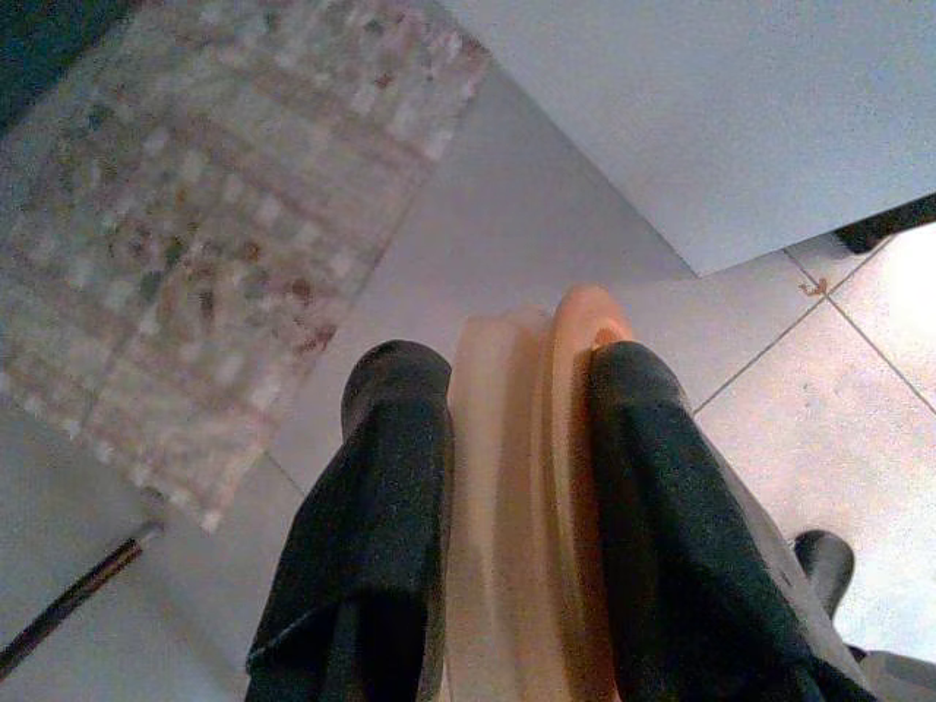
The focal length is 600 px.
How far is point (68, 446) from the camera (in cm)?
71.3
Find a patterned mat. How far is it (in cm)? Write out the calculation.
Pixel: (192, 220)
Endpoints: (39, 100), (358, 291)
Apparent size = sqrt((358 - 39)**2 + (291 - 100)**2) = 372 px
Real size ~ 46.0 cm
Distance from the camera = focal length * real size / apparent size = 600 * 46.0 / 372 = 74.2 cm
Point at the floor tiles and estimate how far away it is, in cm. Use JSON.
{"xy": [497, 236], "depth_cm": 67.0}
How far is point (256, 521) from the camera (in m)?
0.698
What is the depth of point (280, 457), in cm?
69.4
